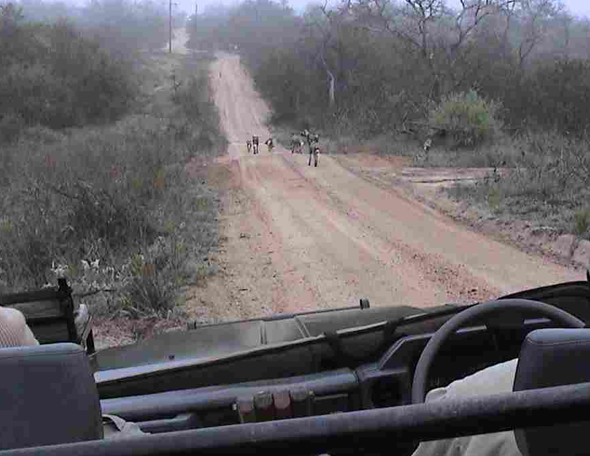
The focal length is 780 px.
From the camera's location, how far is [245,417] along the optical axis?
150cm

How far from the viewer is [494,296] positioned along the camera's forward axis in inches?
296

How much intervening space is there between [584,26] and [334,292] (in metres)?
59.4

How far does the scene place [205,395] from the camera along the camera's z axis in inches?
97.1

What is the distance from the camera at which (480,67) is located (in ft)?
88.4

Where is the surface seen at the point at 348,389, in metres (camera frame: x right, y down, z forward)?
(0.17, 0.52, 2.53)

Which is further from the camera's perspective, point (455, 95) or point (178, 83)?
point (178, 83)

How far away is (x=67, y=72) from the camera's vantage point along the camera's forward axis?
30279 millimetres

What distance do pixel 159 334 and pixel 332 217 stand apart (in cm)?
802

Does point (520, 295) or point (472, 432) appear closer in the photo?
point (472, 432)

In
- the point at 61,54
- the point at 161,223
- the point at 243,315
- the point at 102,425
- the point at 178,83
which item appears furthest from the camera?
the point at 178,83

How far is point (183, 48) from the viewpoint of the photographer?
74.2m

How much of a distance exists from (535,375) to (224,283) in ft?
23.5

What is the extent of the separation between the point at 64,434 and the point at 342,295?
6.38 metres

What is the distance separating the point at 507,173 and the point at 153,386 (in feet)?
39.0

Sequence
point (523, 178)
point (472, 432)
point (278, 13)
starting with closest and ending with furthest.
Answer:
point (472, 432)
point (523, 178)
point (278, 13)

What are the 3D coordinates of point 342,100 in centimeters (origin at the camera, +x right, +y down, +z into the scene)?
(188, -500, 3036)

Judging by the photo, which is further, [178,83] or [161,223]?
[178,83]

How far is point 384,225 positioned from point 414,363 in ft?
27.5

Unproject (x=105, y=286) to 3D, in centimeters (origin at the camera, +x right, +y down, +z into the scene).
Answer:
(-183, 56, 764)

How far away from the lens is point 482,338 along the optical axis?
102 inches

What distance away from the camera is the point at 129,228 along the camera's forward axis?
30.5 ft

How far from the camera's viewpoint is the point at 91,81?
3099cm
